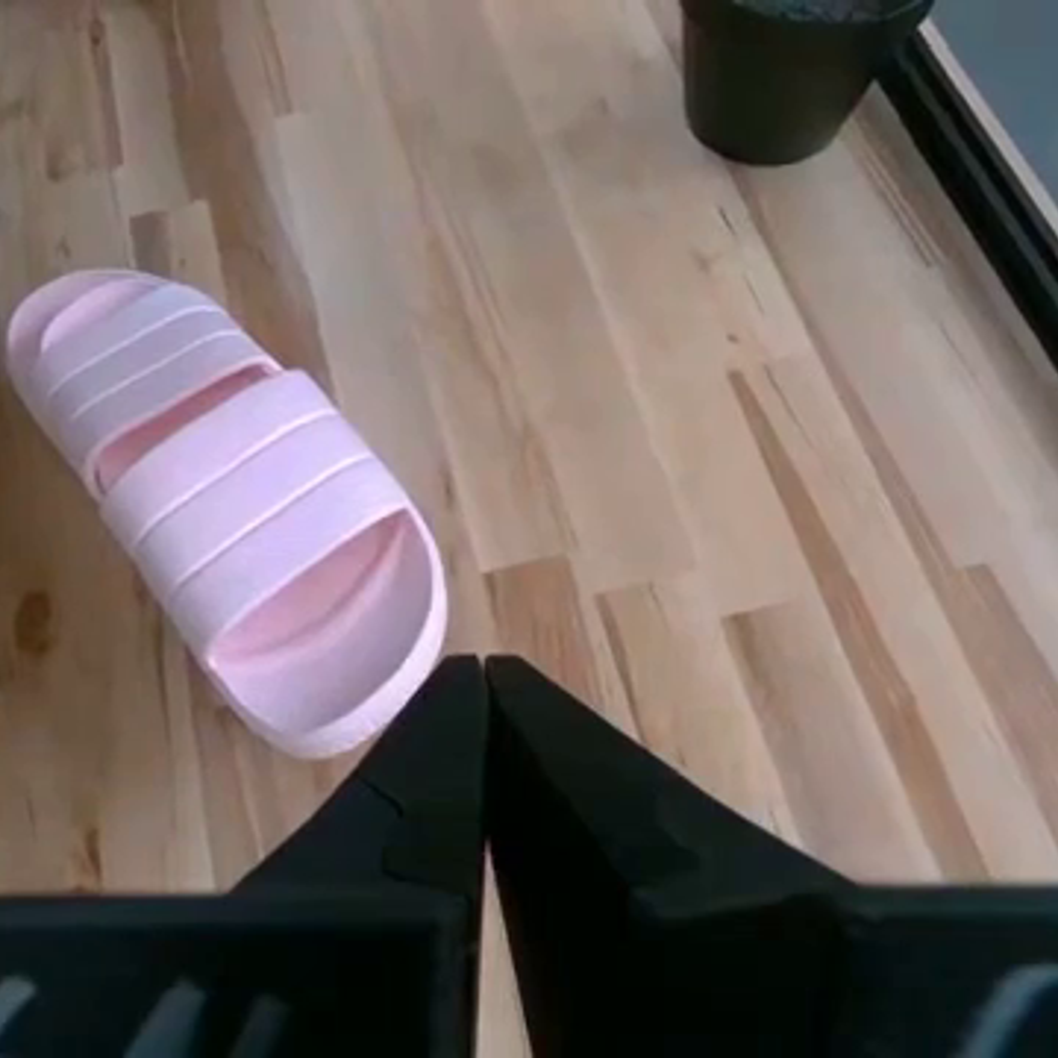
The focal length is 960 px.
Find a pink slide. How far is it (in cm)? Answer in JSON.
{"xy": [260, 515], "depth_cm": 34.1}
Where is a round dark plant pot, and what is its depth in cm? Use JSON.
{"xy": [783, 57], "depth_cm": 43.2}
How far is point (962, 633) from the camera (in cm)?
39.2
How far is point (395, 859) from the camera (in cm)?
6.2
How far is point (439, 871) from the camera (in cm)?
6.1
